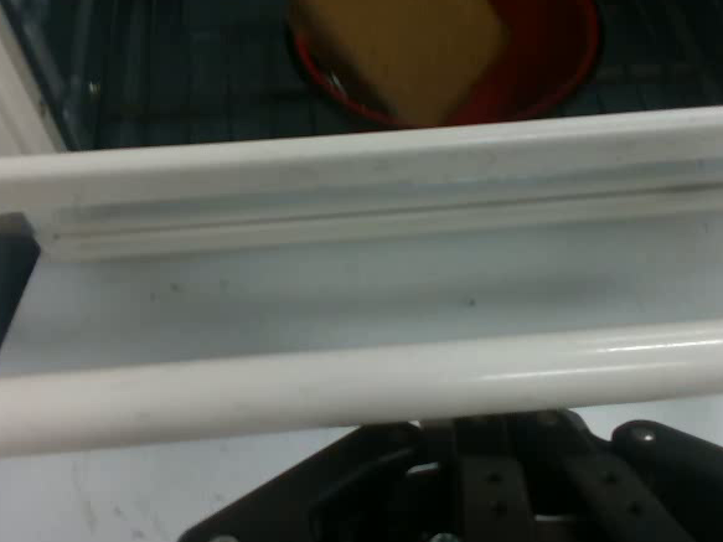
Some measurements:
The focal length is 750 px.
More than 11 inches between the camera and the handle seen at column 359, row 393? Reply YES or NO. NO.
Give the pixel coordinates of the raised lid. Can't see any raised lid.
